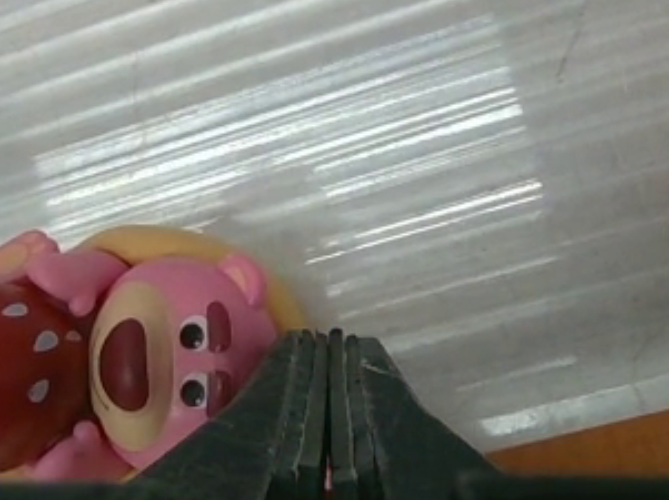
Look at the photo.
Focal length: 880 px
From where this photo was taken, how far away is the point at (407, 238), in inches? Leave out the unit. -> 7.0
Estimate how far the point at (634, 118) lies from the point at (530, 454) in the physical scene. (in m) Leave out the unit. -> 0.070
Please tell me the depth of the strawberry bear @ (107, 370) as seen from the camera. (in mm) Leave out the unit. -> 139
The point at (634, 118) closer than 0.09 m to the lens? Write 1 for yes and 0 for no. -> 0
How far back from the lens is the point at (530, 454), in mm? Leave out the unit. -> 148
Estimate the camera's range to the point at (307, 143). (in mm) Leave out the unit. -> 187
